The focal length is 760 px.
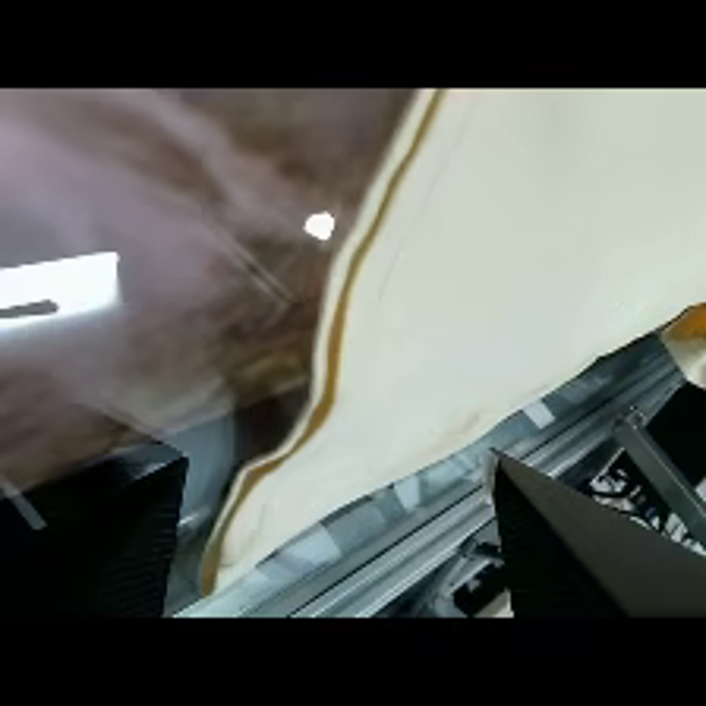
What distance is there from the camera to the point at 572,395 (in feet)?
1.649

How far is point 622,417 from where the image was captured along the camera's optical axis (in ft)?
1.945

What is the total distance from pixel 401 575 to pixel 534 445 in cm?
15.1

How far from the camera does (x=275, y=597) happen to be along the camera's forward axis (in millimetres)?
375

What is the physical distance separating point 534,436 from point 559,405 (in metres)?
0.028

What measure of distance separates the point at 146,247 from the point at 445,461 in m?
0.282

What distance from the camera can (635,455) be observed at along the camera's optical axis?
593 millimetres

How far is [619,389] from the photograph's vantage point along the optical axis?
1.914 ft

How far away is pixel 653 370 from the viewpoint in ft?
2.032

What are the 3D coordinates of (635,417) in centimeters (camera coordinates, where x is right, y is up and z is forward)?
(24.0, -4.1, 59.5)

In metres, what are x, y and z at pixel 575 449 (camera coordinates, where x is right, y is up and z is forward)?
(0.174, -0.059, 0.537)

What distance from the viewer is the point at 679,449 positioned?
72.9 cm

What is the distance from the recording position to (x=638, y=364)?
1.879 feet

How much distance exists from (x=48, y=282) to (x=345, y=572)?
0.299 metres

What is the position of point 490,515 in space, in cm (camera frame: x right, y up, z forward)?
(9.7, -9.0, 45.5)

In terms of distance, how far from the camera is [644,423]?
600mm
